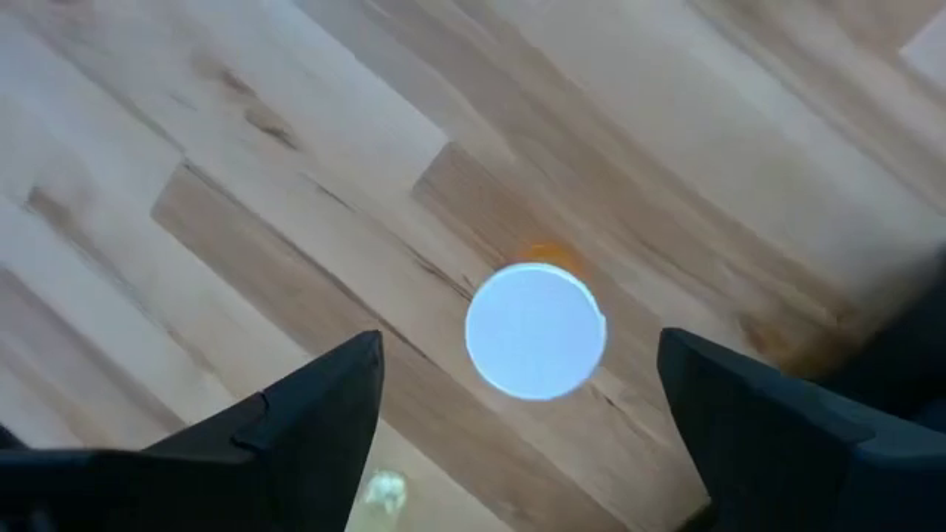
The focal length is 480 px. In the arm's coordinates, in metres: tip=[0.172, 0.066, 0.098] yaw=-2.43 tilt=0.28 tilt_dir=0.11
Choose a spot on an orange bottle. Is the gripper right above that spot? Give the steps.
Orange bottle: at (535, 328)
Going straight down, the gripper lands at: (548, 298)
Offset right in the picture ≈ -0.004 m
Offset up in the picture ≈ -0.010 m
Picture right, in the arm's axes = (cos(yaw), sin(yaw)) = (cos(-2.43), sin(-2.43)) = (-0.757, -0.653)
Picture up, in the arm's axes = (-sin(yaw), cos(yaw)) = (0.653, -0.757)
Move = offset right × picture right + offset up × picture up = -0.004 × (-0.757, -0.653) + (-0.010) × (0.653, -0.757) = (-0.004, 0.010) m
Goal = tip + move = (0.172, 0.066) + (-0.004, 0.010) = (0.168, 0.076) m
Distance to move = √((-0.004)² + 0.010²) = 0.011 m
Lined up (within 0.02 m)? 0.011 < 0.02, so yes
